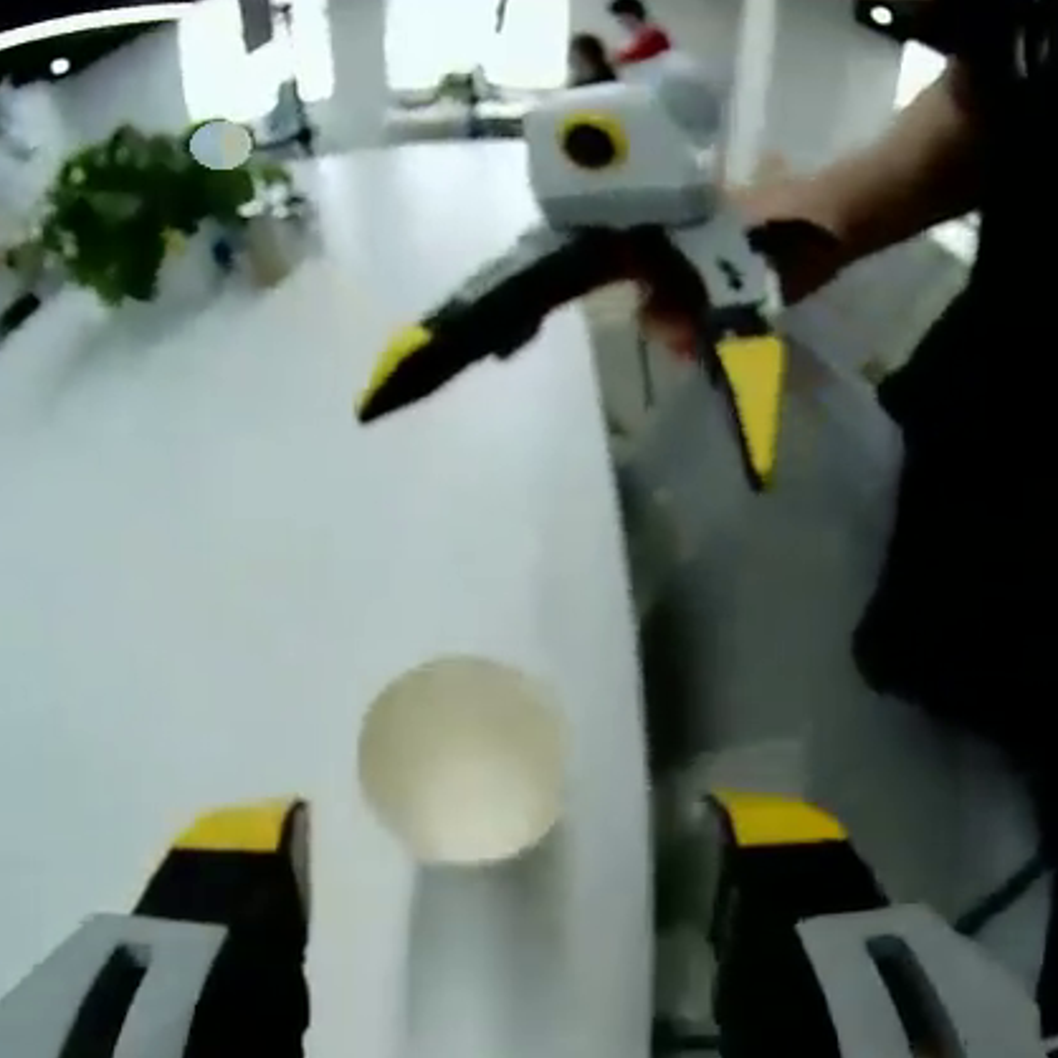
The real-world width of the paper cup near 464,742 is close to 6.4 cm.
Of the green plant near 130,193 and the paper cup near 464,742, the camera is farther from the green plant.
